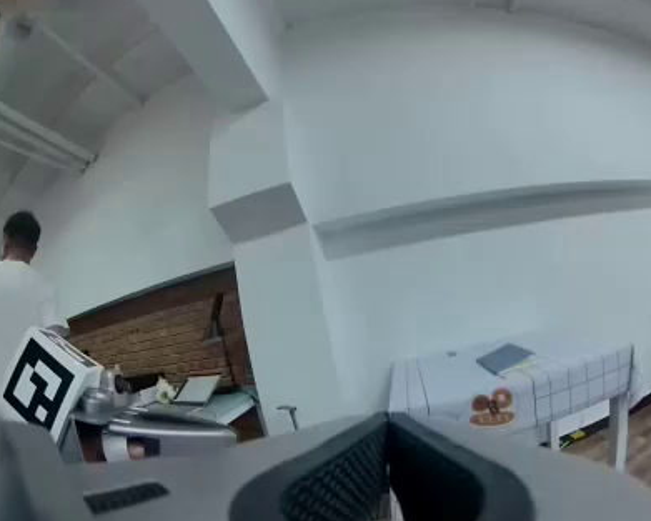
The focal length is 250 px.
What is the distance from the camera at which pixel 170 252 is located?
4.719ft

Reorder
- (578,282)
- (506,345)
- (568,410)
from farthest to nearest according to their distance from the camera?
(578,282) → (506,345) → (568,410)

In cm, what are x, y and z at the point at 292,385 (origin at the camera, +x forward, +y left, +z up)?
(106.5, 16.7, -54.9)

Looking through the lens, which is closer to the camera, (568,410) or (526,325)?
(568,410)

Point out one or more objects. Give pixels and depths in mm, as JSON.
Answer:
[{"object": "notebook", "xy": [508, 357], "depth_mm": 634}]

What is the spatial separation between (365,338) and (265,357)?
0.48 meters

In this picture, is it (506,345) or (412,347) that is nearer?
(506,345)

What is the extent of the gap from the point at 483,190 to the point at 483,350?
73.4 cm

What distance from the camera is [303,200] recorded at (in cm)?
115.9

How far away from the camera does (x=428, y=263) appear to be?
3.785ft

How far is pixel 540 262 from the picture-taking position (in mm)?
987

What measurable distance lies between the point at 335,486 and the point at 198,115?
1.99m

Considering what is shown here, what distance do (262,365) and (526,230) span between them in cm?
148.2

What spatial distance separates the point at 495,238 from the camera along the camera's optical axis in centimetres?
107.6

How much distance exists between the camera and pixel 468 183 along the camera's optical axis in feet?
3.33

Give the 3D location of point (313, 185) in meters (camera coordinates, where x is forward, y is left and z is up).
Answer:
(1.213, 0.062, 0.356)

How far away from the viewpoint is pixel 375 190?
3.696 feet

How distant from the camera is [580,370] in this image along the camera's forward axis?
0.42 meters
